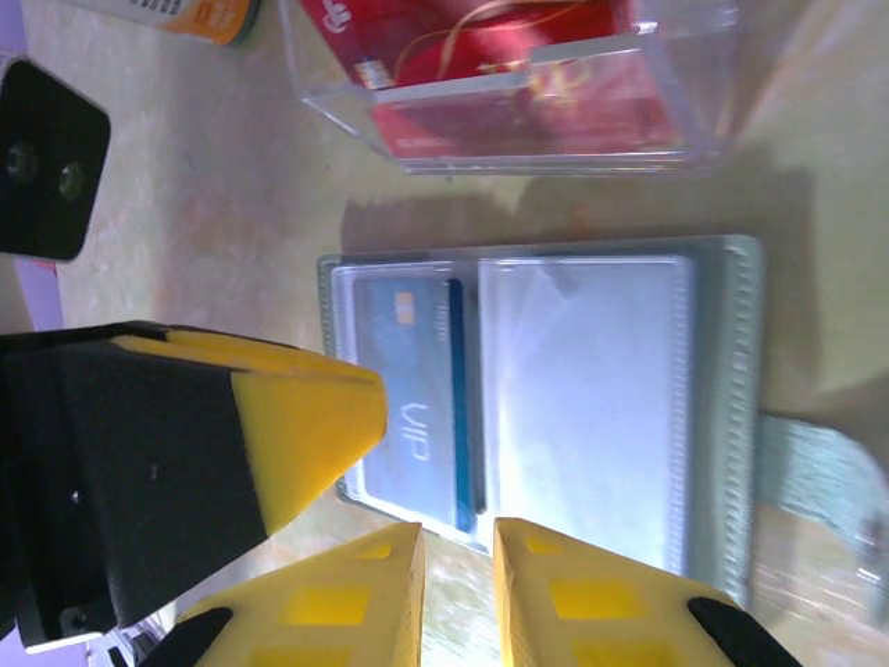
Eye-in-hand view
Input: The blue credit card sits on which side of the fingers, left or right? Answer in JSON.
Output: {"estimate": "left"}
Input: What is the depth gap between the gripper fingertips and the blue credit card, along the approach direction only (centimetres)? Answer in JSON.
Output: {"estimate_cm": 10.0}
